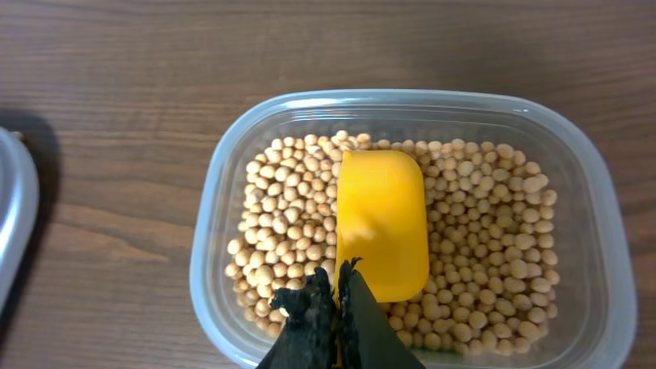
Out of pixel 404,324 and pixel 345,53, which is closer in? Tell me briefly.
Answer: Pixel 404,324.
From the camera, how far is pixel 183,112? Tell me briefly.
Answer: 242 mm.
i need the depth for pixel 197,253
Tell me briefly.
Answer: It's about 134 mm away.
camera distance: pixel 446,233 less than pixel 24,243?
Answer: Yes
